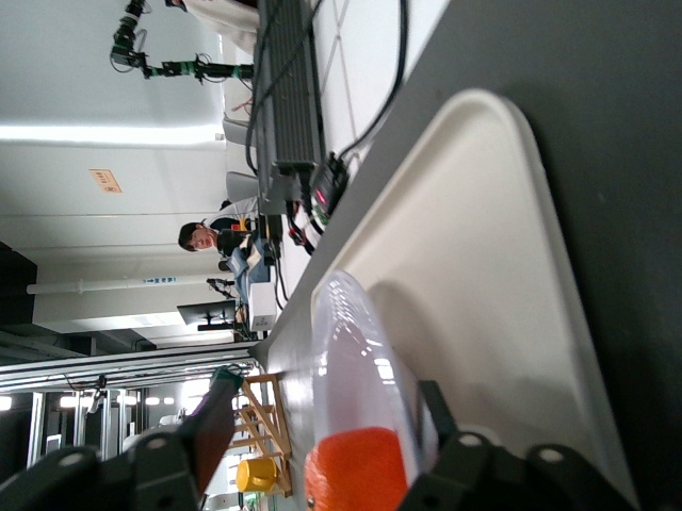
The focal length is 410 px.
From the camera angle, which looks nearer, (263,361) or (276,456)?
(276,456)

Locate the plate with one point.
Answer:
[352,340]

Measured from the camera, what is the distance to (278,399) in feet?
3.33

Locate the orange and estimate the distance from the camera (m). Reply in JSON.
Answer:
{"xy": [356, 473], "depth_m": 0.204}

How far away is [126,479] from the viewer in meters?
0.10

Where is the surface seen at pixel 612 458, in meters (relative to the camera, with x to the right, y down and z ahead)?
(0.067, 0.051, 0.103)

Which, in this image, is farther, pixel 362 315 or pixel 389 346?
pixel 362 315

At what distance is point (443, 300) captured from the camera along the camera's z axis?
0.623 feet

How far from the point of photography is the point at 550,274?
126 millimetres

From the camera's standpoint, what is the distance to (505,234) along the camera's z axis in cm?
14.6

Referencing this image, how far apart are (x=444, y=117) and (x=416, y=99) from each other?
0.213 feet

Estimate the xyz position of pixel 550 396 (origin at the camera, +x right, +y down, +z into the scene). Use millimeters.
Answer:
(65, 44, 129)

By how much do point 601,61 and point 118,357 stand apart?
148.8 centimetres

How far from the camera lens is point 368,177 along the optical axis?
0.30m

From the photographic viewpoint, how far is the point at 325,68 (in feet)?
1.51

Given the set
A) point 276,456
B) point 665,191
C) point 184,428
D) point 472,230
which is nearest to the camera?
point 665,191

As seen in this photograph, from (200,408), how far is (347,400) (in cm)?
18.7

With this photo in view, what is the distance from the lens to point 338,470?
206 mm

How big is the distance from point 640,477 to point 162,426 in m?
0.13
